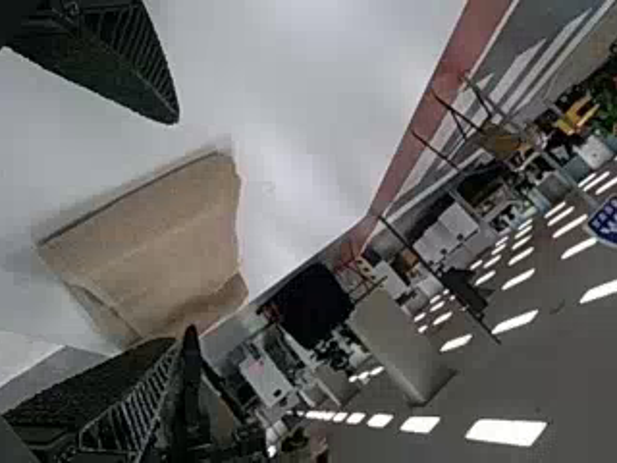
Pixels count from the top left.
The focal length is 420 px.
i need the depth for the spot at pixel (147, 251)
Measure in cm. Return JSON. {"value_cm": 41.7}
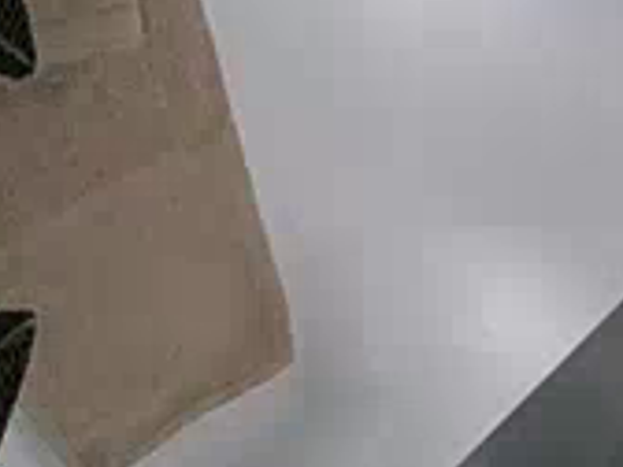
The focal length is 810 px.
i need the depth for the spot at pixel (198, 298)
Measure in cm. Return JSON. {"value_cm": 46.5}
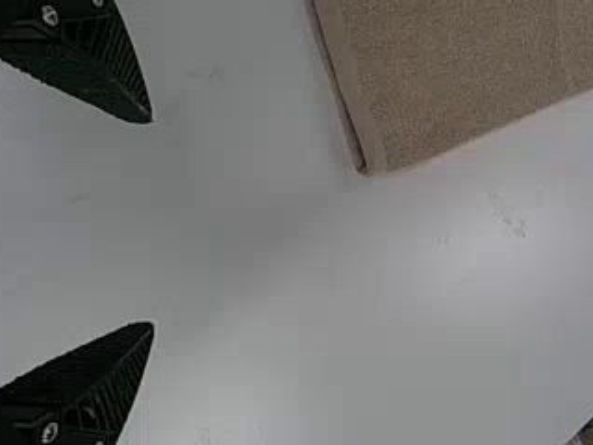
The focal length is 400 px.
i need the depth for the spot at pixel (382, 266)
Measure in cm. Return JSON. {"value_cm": 30.9}
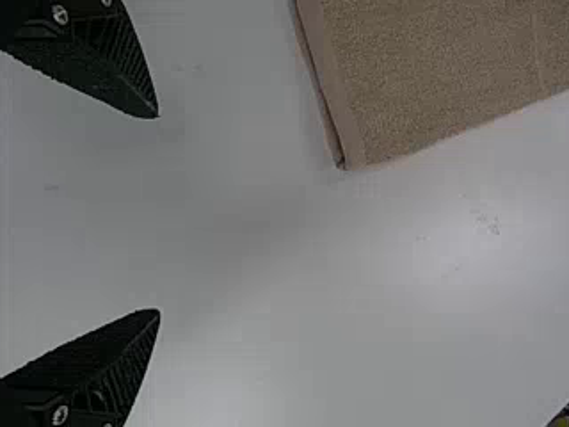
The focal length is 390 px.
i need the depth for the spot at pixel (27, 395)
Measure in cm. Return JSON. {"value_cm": 11.6}
